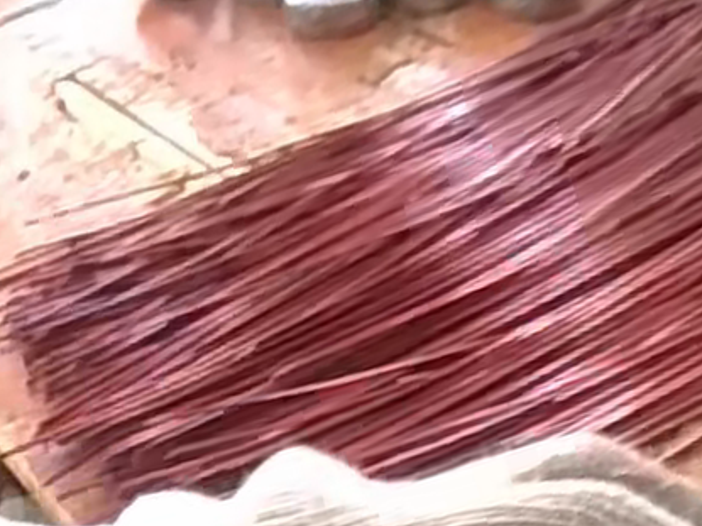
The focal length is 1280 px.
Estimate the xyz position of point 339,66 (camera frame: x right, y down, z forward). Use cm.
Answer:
(-0.7, -10.3, 68.2)

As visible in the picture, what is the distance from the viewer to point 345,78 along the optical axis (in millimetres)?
675

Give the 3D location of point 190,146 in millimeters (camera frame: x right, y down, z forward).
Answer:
(-81, -58, 635)

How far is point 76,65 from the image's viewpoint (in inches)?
28.13

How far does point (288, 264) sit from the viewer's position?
1.753ft

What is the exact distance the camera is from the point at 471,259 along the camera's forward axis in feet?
1.758

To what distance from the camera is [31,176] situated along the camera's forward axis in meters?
0.631

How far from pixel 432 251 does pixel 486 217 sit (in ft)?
0.100

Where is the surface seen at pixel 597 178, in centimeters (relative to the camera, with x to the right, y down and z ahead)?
(10.4, -3.6, 57.2)

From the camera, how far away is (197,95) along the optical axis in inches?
26.48

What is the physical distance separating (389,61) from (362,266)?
18.7 cm

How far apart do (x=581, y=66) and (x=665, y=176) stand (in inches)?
3.82

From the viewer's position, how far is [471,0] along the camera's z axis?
0.708 meters

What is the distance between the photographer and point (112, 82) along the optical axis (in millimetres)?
694

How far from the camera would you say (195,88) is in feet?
2.226
